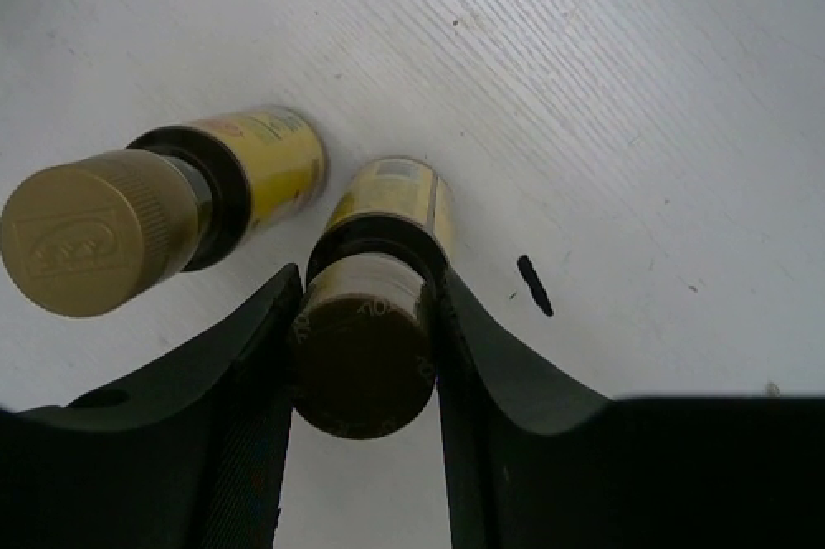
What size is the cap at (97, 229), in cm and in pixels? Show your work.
True span: about 3.7 cm
Opposite edges: (9, 274), (189, 183)
Apparent span = sqrt((189 - 9)^2 + (274 - 183)^2) = 202 px
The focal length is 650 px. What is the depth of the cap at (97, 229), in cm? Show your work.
Distance = focal length * true span / apparent span = 650 * 3.7 / 202 = 11.9 cm
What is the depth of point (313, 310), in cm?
11.4
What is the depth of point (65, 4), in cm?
25.8
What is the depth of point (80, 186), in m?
0.11
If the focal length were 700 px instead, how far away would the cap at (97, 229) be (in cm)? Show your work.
Distance = focal length * true span / apparent span = 700 * 3.7 / 202 = 12.8 cm
